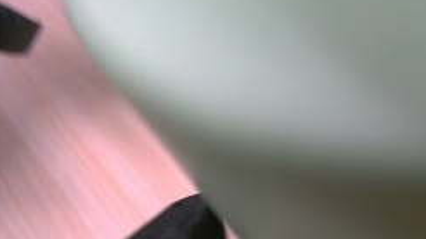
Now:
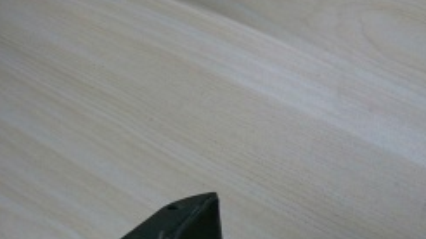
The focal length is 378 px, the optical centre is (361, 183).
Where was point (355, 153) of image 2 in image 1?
out of view
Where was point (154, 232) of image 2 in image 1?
on the gripper
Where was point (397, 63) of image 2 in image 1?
out of view
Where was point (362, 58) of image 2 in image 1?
out of view
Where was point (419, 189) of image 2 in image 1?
out of view
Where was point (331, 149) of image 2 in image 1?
out of view
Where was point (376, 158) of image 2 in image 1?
out of view
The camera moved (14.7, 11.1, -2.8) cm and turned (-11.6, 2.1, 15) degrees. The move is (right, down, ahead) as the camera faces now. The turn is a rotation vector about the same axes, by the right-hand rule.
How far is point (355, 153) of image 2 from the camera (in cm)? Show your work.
Match in image 1: out of view, so can't triangulate
Depth ≈ 18.8 cm
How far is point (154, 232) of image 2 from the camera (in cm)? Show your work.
Match in image 1: it moves with the camera, so can't triangulate
Depth ≈ 7.1 cm
